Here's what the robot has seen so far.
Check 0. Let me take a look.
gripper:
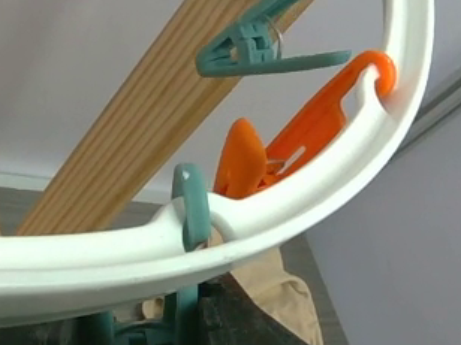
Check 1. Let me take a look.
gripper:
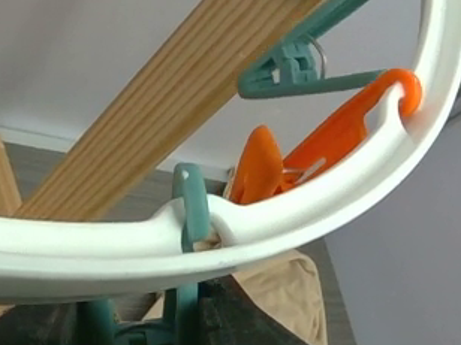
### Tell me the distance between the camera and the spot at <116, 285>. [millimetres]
98

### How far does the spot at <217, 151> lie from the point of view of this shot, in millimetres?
782

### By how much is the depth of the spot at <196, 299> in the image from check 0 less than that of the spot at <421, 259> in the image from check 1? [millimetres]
684

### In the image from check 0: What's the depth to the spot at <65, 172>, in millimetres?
391

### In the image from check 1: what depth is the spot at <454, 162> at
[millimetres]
793

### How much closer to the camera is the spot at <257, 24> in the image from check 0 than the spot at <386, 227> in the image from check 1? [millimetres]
617

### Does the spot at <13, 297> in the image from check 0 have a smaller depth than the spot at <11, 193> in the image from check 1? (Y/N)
Y

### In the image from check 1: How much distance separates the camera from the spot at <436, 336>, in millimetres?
764

